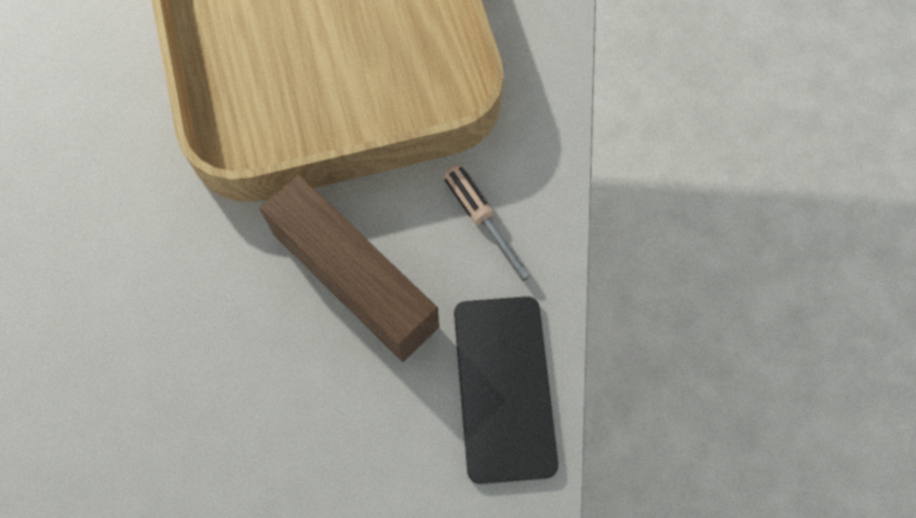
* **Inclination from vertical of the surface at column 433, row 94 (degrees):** 90°
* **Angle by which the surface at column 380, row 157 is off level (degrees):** 90°
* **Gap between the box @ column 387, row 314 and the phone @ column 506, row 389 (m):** 0.013 m
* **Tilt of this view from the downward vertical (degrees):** 20°
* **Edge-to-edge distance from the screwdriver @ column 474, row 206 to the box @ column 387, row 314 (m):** 0.078 m
